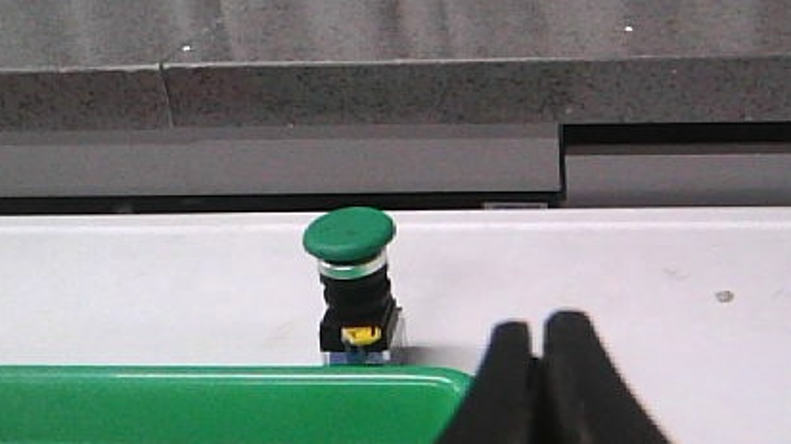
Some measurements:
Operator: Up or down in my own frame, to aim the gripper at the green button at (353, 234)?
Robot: Move down.
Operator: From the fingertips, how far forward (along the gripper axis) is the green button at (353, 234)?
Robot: The green button at (353, 234): 25.6 centimetres.
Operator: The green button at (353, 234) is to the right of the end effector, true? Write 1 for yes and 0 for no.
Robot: 0
